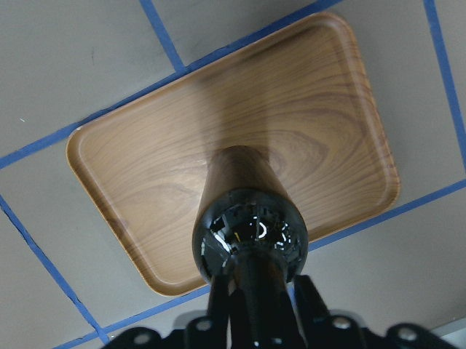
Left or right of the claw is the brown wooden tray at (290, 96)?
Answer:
right
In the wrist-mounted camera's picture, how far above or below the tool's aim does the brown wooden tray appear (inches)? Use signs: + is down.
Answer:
-4.6
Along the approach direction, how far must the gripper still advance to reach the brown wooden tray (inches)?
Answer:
7.7
